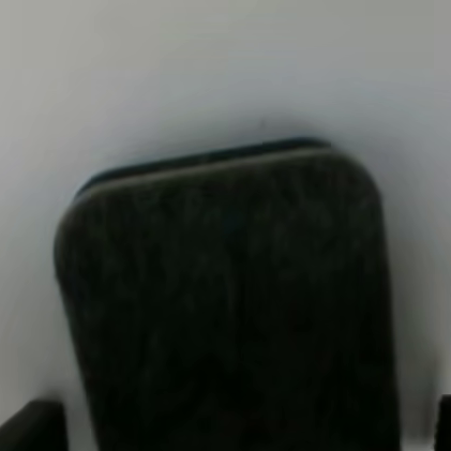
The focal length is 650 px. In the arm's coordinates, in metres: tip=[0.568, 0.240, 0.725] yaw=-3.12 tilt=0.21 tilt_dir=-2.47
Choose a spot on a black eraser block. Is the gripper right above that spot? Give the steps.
Black eraser block: at (228, 343)
Going straight down, the gripper lands at: (251, 419)
Offset right in the picture ≈ -0.007 m
Offset up in the picture ≈ 0.021 m
Picture right, in the arm's axes = (cos(yaw), sin(yaw)) = (cos(-3.12), sin(-3.12)) = (-1.000, -0.022)
Picture up, in the arm's axes = (-sin(yaw), cos(yaw)) = (0.022, -1.000)
Move = offset right × picture right + offset up × picture up = -0.007 × (-1.000, -0.022) + 0.021 × (0.022, -1.000) = (0.007, -0.021) m
Target = tip + move = (0.568, 0.240) + (0.007, -0.021) = (0.575, 0.219) m
Length of the move = √(0.007² + (-0.021)²) = 0.022 m
Lined up (within 0.02 m)? 0.022 ≥ 0.02, so no
